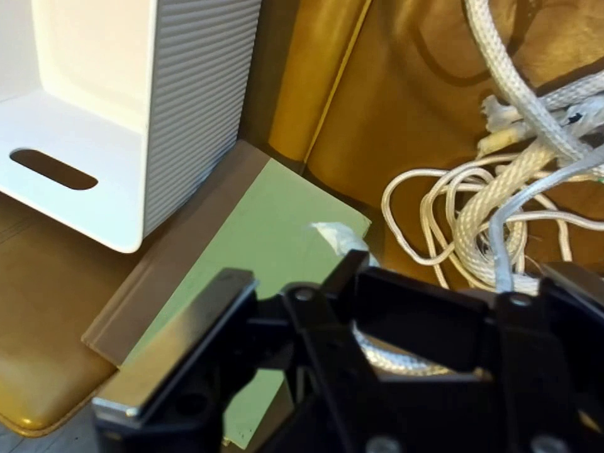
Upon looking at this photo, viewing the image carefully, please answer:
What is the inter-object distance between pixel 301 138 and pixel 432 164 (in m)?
0.12

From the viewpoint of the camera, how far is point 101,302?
394 mm

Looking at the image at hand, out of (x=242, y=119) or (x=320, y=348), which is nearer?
(x=320, y=348)

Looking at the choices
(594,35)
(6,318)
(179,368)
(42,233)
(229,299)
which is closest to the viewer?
(179,368)

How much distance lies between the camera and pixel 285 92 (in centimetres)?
41.7

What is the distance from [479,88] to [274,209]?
0.624ft

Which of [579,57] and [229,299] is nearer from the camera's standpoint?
[229,299]

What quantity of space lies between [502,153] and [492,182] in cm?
2.4

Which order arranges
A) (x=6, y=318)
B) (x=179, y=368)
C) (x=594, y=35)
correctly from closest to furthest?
(x=179, y=368)
(x=594, y=35)
(x=6, y=318)

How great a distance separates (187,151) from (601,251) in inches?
13.28

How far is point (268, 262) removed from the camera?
39.0 centimetres

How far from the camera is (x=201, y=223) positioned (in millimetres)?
390

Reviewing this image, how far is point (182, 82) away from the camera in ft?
1.00

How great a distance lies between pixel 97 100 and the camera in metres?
0.49

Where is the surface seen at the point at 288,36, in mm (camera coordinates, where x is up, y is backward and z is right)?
(161, -391, -12)

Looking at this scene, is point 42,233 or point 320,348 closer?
point 320,348

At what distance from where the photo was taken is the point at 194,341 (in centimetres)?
10.3

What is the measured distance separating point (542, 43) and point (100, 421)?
14.19 inches

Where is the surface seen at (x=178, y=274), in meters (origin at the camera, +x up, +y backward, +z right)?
(-0.039, -0.368, -0.100)

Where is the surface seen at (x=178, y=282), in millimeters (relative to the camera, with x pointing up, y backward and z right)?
(-45, -365, -99)

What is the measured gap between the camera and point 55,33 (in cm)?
49.7

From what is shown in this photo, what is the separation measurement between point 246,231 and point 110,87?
24.6cm

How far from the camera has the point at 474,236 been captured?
16.02 inches
